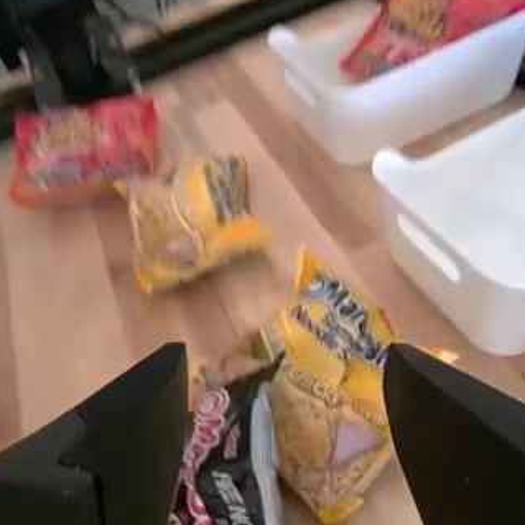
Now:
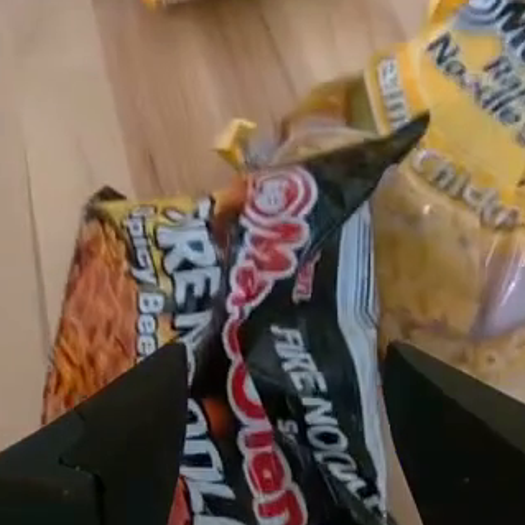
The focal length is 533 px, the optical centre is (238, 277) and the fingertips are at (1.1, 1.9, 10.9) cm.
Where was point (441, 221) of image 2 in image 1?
[305, 405]
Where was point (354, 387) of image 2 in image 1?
[259, 501]
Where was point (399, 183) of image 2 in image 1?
[282, 387]
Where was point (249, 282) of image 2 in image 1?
[197, 449]
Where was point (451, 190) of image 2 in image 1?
[307, 388]
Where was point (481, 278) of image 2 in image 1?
[329, 434]
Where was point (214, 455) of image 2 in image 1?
out of view
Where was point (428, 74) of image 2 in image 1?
[292, 326]
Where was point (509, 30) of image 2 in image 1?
[331, 298]
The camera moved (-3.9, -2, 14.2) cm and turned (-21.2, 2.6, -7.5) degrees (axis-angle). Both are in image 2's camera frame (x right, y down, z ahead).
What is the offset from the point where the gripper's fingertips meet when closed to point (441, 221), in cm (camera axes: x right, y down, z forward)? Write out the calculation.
Match in image 1: (305, 405)
Lens distortion: small
Corrected for the turn = (305, 405) rotated by (21.2, -2.6, 7.5) degrees = (275, 211)
Disparity in x = 275 − 441 = -166 px
Pixels from centre = 275 − 238 = 37 px
Depth = (focal length × move right − pixels from centre × move ahead) ÷ disparity = (533 × (-3.9) − 37 × 14.2) ÷ (-166) = (-2078.7 − 525.4) ÷ (-166) = -2604.1 ÷ (-166) = 15.7 cm
Right of the camera = (x − centre x) × depth ÷ focal length = (441 − 238) × 15.7 ÷ 533 = 6.0 cm
Down from the camera = (y − centre y) × depth ÷ focal length = (221 − 277) × 15.7 ÷ 533 = -1.6 cm
From the fingertips = (right, down, depth) − fingertips = (6.0, -1.6, 15.7) − (1.1, 1.9, 10.9) = (4.9, -3.5, 4.8) cm
If I closed now, would that point be between the fingertips? no
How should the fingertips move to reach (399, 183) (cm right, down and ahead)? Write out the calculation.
Match in image 1: (282, 387)
Lens distortion: small
Corrected for the turn = (282, 387) rotated by (21.2, -2.6, 7.5) degrees = (256, 191)
Disparity in x = 256 − 399 = -143 px
Pixels from centre = 256 − 238 = 18 px
Depth = (focal length × move right − pixels from centre × move ahead) ÷ disparity = (533 × (-3.9) − 18 × 14.2) ÷ (-143) = (-2078.7 − 255.6) ÷ (-143) = -2334.3 ÷ (-143) = 16.3 cm
Right of the camera = (x − centre x) × depth ÷ focal length = (399 − 238) × 16.3 ÷ 533 = 4.9 cm
Down from the camera = (y − centre y) × depth ÷ focal length = (183 − 277) × 16.3 ÷ 533 = -2.9 cm
From the fingertips = (right, down, depth) − fingertips = (4.9, -2.9, 16.3) − (1.1, 1.9, 10.9) = (3.8, -4.8, 5.4) cm
If I closed now, would that point be between the fingertips? no
